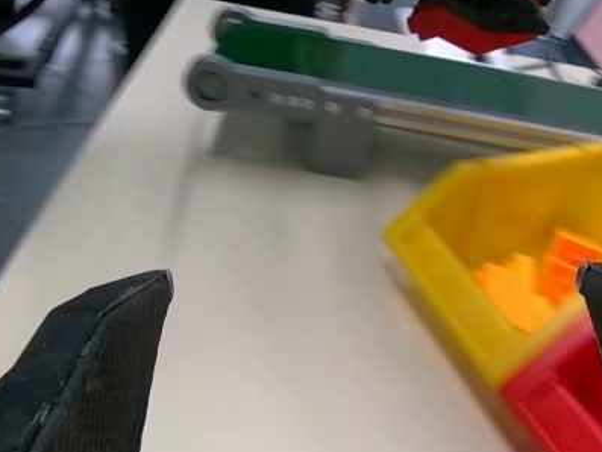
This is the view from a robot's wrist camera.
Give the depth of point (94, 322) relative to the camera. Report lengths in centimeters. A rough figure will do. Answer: Looks like 8 centimeters.
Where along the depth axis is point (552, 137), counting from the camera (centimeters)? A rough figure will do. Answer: Point (552, 137) sits about 43 centimeters away.
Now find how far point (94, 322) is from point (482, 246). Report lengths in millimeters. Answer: About 346 millimeters.
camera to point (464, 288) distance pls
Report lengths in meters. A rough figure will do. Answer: Its depth is about 0.31 meters.
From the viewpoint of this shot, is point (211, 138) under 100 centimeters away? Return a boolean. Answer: true
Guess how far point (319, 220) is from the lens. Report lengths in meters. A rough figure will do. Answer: 0.41 meters from the camera.
